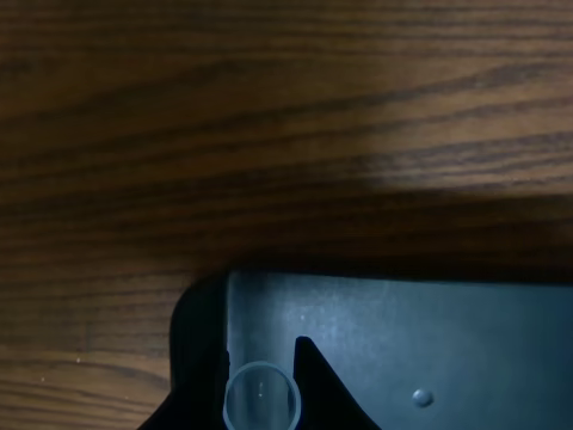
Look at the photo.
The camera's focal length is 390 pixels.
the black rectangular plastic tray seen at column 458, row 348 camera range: 6.0 inches.
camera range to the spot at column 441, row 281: 6.0 inches.
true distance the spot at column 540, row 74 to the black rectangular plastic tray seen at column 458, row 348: 4.2 inches.
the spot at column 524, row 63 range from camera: 5.7 inches.
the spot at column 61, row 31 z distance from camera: 5.5 inches.
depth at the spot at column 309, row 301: 5.9 inches.
